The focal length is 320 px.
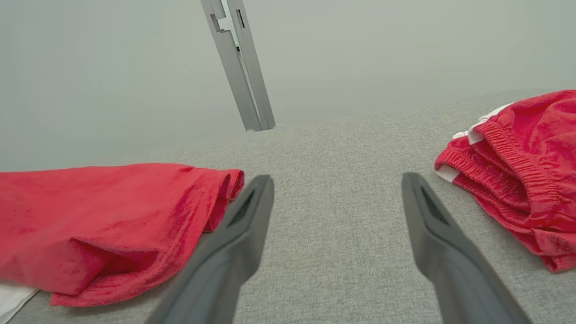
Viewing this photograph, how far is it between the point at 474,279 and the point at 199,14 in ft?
2.336

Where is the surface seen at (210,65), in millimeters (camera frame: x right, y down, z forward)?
(-167, -208, 715)

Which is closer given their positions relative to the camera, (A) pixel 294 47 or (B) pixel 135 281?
(B) pixel 135 281

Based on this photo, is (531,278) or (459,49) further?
(459,49)

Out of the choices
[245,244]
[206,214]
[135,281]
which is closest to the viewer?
[245,244]

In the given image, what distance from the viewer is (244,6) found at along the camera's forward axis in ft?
2.124

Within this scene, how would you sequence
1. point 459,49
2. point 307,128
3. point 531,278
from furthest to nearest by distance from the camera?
1. point 459,49
2. point 307,128
3. point 531,278

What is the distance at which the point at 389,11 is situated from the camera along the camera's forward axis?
0.624 m

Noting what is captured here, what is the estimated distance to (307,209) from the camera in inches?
11.02

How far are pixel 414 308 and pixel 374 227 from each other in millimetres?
69

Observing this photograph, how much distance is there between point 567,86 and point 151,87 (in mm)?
954

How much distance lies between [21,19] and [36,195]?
56.7 cm

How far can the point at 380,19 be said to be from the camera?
63.3 centimetres

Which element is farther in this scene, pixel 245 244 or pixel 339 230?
pixel 339 230

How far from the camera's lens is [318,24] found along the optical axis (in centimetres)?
65.1

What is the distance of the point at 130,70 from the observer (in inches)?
28.93

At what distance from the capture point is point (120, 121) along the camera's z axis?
0.805 metres

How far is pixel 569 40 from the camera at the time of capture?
0.615 m

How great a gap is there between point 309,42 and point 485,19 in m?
0.366

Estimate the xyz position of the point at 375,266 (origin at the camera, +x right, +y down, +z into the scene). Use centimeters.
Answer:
(6.0, 7.2, 21.6)

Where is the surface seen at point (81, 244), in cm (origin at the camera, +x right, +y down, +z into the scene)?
(-13.8, 5.6, 23.0)

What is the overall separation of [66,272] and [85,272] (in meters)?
0.012

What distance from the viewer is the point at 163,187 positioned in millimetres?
289
